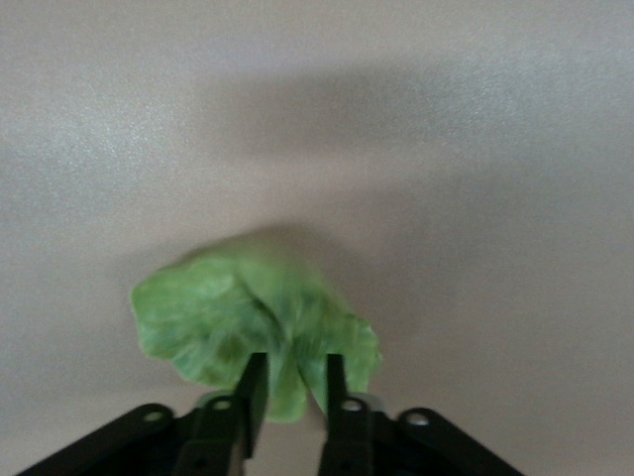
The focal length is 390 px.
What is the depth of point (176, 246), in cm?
17.3
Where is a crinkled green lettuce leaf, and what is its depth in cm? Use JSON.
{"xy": [221, 306], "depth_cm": 16.7}
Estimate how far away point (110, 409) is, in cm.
19.1
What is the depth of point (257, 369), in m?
0.15
